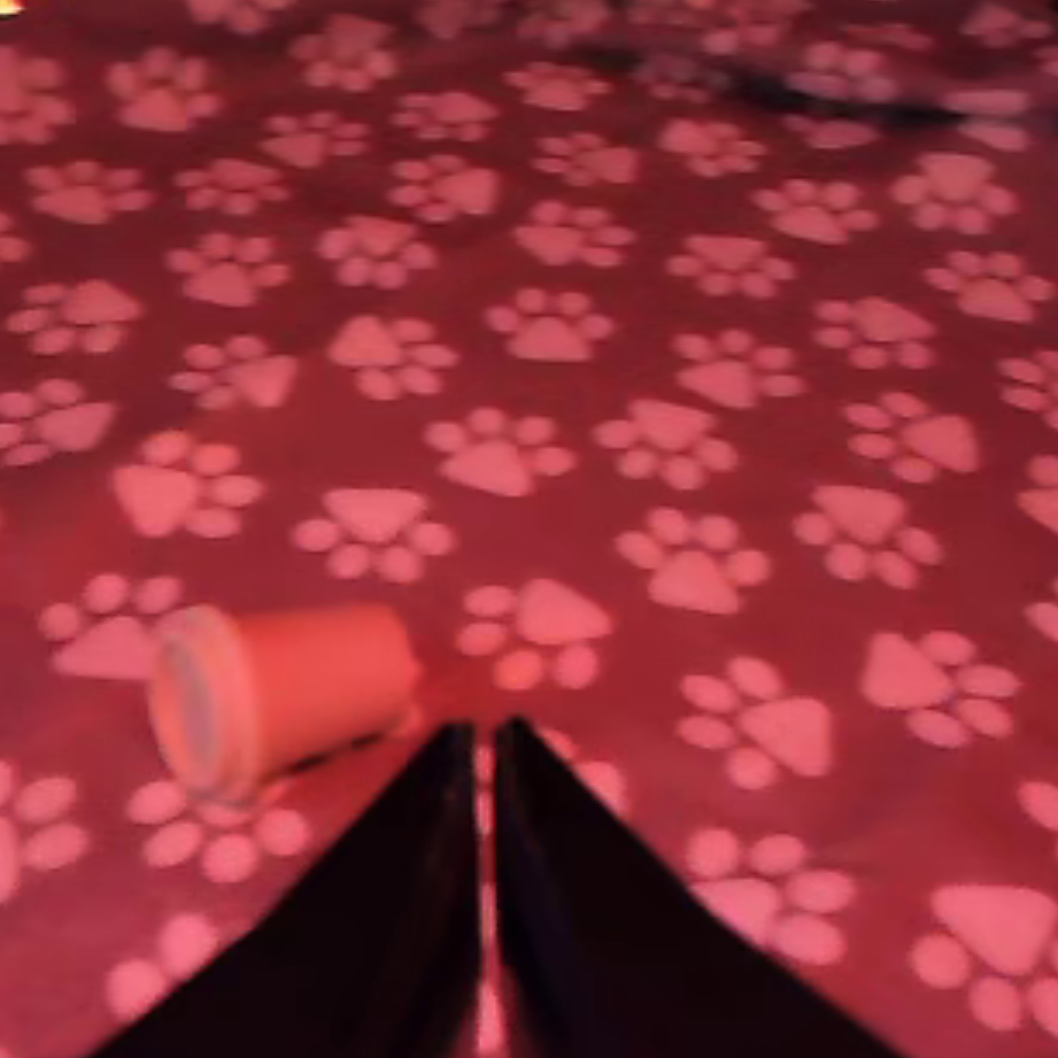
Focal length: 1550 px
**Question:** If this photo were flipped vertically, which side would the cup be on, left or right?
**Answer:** Left

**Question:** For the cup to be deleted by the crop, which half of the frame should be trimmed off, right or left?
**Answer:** Left

